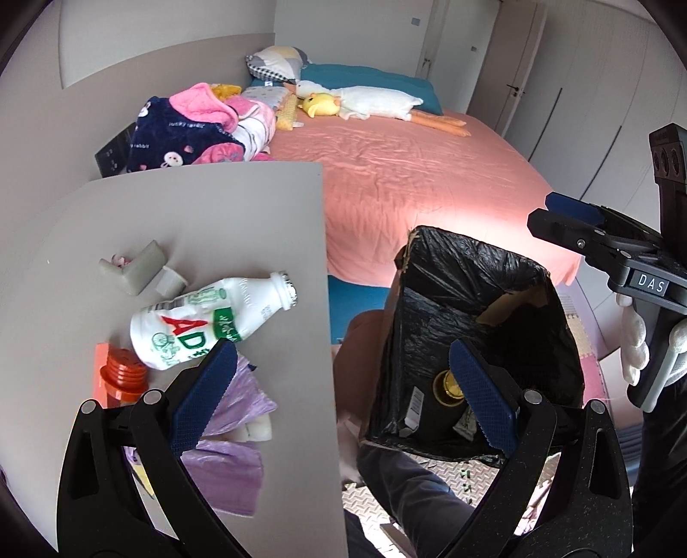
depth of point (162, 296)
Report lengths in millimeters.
I'd say 217 millimeters.
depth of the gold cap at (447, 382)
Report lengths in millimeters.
I'd say 459 millimeters.
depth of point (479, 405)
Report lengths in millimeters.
I'd say 75 millimeters.
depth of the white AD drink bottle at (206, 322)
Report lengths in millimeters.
I'd say 178 millimeters.
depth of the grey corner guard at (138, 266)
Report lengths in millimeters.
I'd say 200 millimeters.
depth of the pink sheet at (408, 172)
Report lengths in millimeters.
I'd say 994 millimeters.
